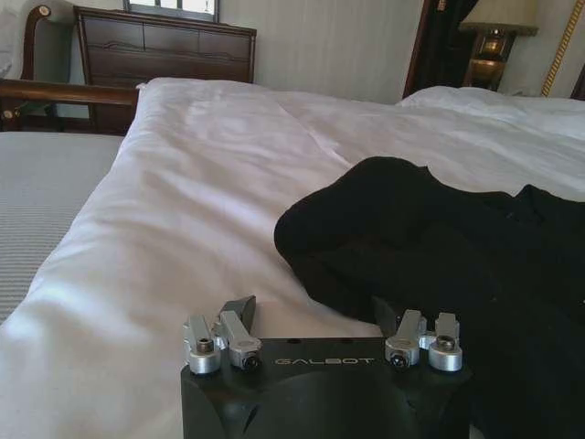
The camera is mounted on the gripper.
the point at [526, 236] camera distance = 11.4 in
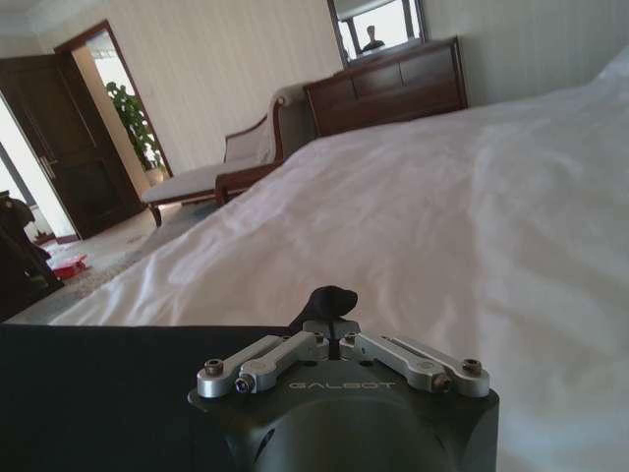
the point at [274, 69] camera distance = 139.3 in
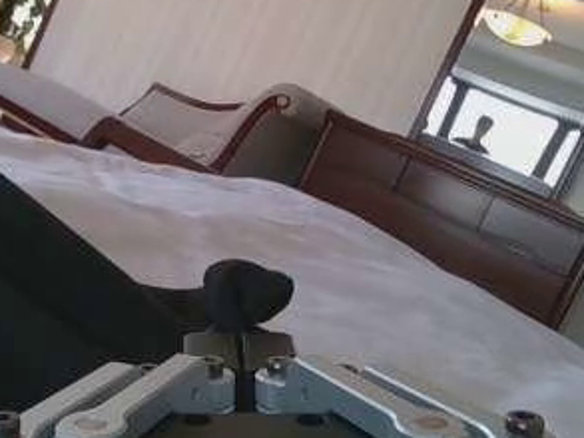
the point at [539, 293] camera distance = 116.4 in
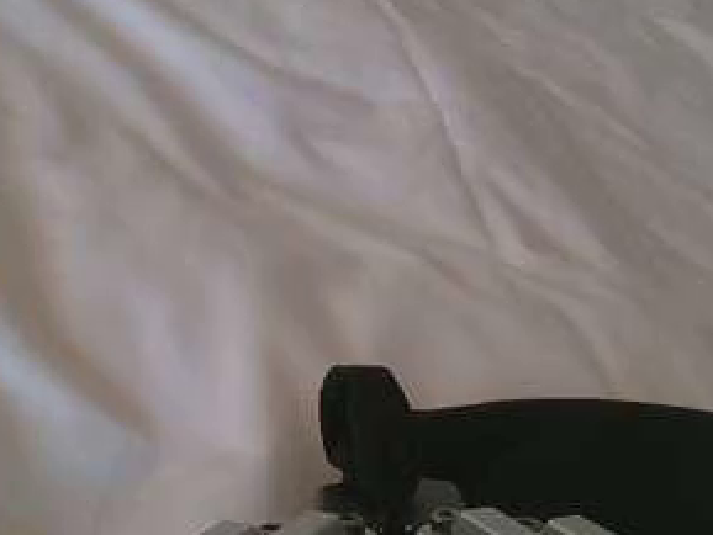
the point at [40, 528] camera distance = 7.4 in
